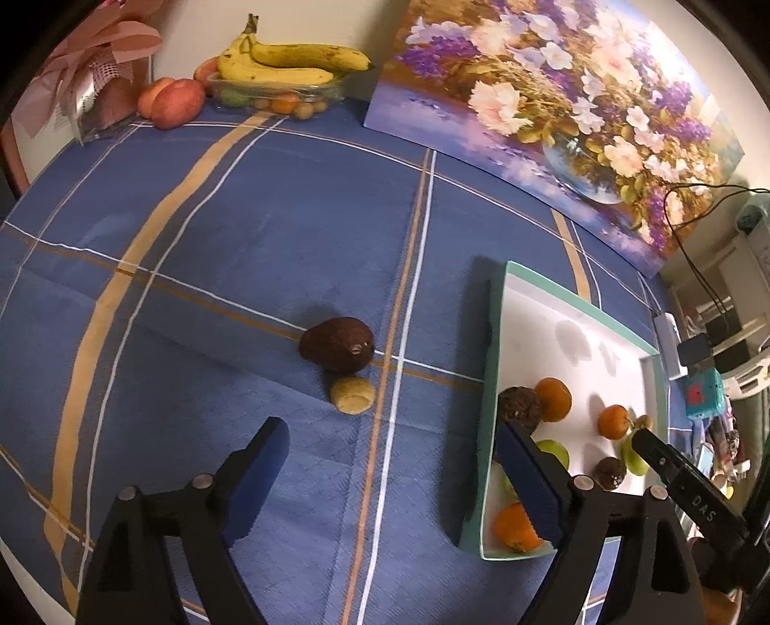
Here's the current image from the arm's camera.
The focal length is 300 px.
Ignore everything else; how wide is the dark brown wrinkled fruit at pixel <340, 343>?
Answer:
4.4 cm
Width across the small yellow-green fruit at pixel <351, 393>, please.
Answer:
2.6 cm
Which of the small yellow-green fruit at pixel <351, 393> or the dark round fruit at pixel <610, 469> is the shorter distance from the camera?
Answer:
the small yellow-green fruit
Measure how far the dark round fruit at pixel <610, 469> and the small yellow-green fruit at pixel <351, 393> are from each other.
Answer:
23.8 cm
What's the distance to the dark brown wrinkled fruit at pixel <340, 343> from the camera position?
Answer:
16.6 cm
